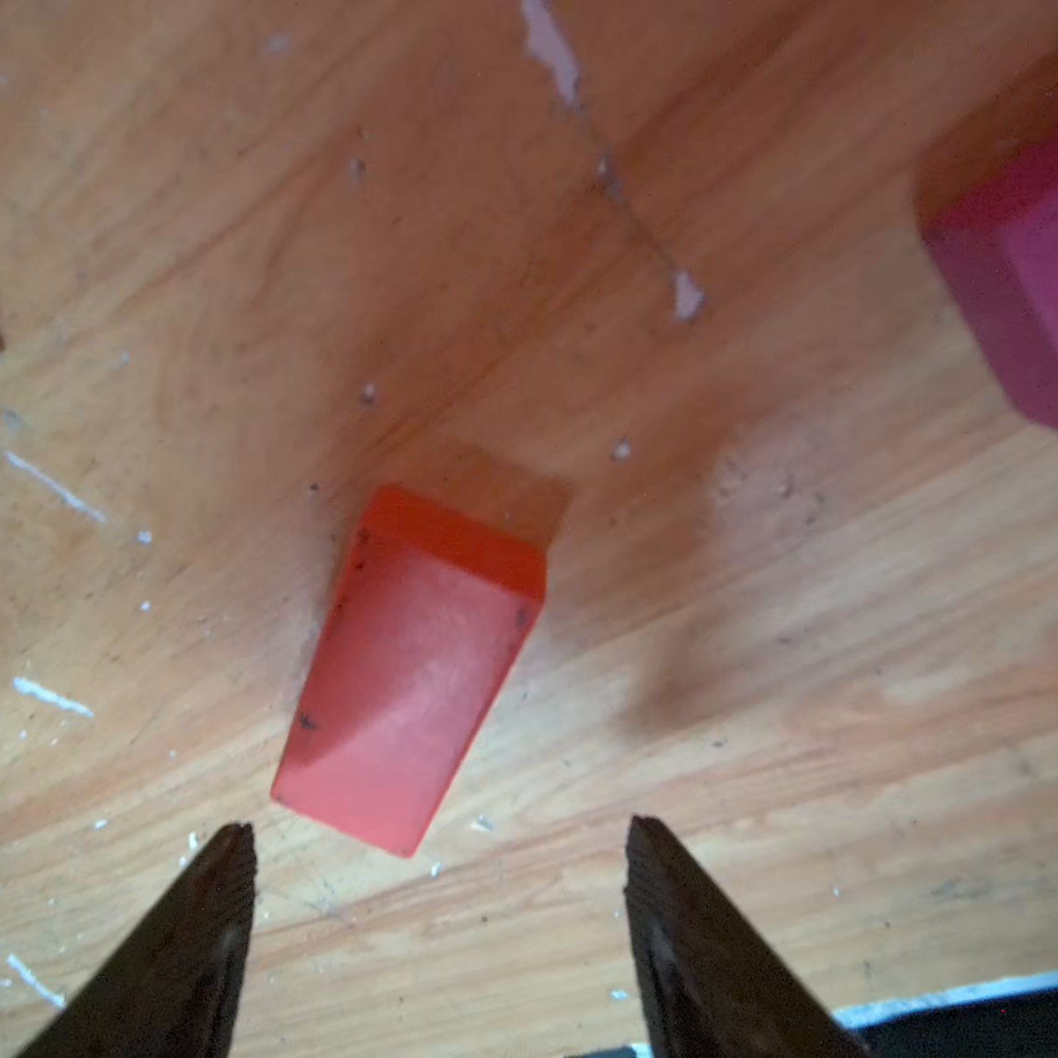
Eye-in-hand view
Q: Can the hand, opened 7 cm, get around the red block at (441, 585)?
A: Yes.
Q: How long is the red block at (441, 585), as best you can tell? I need it in centimeters.
A: 6.2 cm.
